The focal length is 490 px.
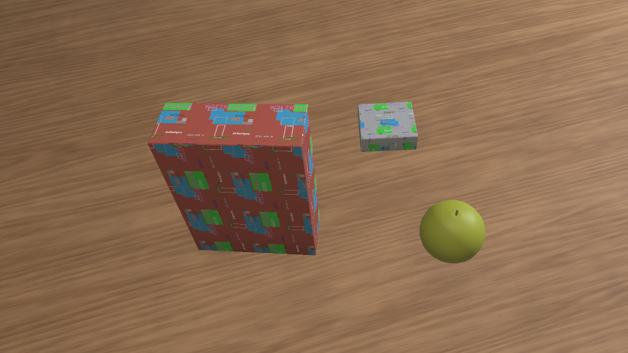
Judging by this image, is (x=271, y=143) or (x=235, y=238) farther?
(x=235, y=238)

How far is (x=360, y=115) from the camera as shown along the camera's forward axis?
0.747 metres

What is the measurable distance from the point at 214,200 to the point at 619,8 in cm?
84.6

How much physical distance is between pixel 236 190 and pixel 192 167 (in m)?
0.055

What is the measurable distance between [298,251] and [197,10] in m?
0.630

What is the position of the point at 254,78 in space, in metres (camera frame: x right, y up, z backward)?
(-0.105, 0.173, -0.866)

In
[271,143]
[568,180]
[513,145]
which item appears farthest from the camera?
[513,145]

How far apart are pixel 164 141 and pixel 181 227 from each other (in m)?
0.213

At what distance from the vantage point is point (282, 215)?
567 mm

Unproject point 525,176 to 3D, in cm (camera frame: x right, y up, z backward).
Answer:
(29.5, 0.0, -68.8)

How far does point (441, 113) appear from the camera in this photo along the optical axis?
779mm

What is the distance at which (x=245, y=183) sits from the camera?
52.7 cm

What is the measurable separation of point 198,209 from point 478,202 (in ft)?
1.207

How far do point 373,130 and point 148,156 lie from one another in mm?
348

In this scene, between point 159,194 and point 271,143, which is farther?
point 159,194

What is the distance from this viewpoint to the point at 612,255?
60.2 centimetres

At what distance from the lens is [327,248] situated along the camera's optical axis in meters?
0.637

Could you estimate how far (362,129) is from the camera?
72.8 cm

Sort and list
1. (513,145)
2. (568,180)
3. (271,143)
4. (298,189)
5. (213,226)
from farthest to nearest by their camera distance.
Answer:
(513,145), (568,180), (213,226), (298,189), (271,143)

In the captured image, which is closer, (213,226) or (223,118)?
(223,118)

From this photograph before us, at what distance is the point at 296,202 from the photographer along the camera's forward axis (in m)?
0.545

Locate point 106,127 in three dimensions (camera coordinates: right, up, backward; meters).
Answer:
(-0.342, 0.080, -0.811)

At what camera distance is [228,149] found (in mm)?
486
